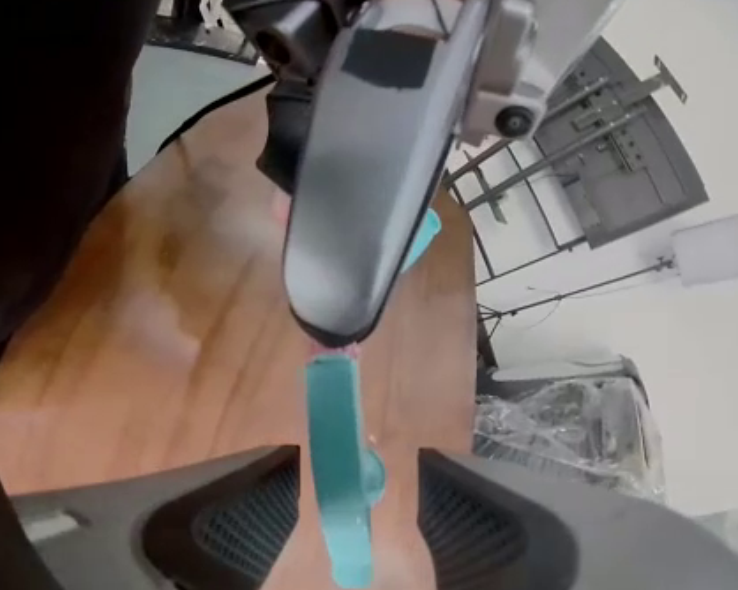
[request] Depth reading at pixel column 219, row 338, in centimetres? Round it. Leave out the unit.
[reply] 22
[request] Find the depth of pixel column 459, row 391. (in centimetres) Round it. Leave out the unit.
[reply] 43
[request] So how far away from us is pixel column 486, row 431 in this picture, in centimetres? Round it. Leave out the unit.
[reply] 51
